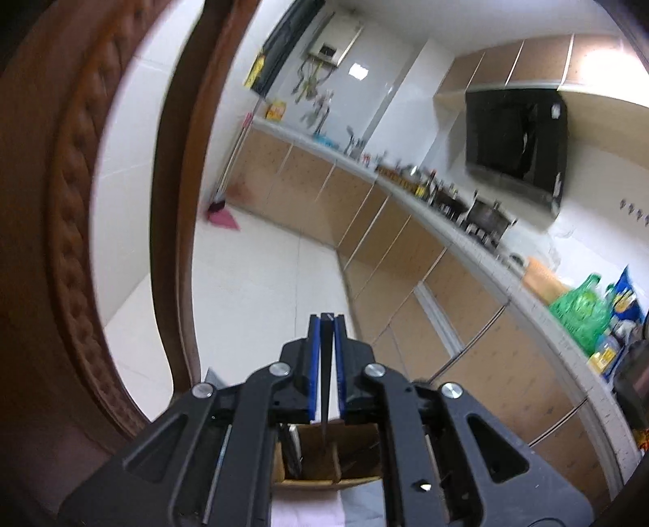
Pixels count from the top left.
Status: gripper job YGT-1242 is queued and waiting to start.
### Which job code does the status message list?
YGT-1242

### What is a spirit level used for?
A spirit level is used to check whether a surface is perfectly horizontal or vertical.

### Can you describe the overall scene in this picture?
This is a tilted view of a home kitchen with a long counter, brown cabinets and a pale tiled floor. Pots, bottles and bags sit along the counter, while carved dark wood fills the left side. A black gripper reaches in from the bottom of the frame.

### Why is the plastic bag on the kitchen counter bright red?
The plastic bag on the counter is actually green, not red.

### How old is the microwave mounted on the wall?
The photo can't show its age.

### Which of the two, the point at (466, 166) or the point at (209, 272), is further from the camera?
the point at (466, 166)

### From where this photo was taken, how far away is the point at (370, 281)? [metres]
1.47 m

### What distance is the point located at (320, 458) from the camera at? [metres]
0.24 m

